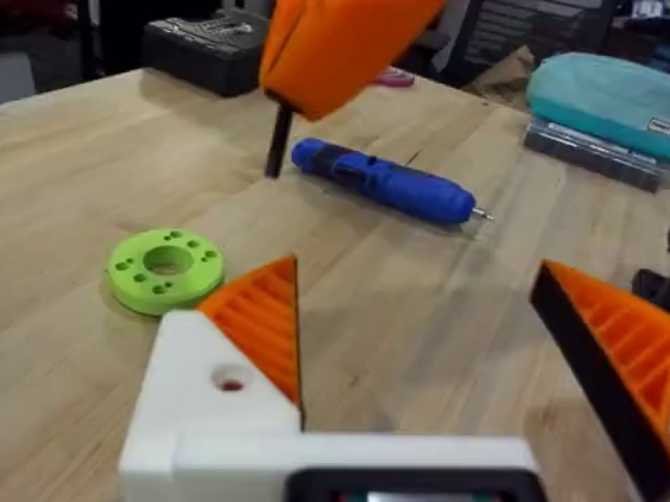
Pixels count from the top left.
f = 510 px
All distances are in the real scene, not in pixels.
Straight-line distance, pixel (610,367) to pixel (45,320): 346 mm.
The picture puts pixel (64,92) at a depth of 631 mm.
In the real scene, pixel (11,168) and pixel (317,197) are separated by 307 mm, point to point.
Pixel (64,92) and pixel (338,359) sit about 518 mm from each other.
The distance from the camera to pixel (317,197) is 549 mm.
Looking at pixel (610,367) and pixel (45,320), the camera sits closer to pixel (610,367).
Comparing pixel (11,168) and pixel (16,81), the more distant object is pixel (16,81).
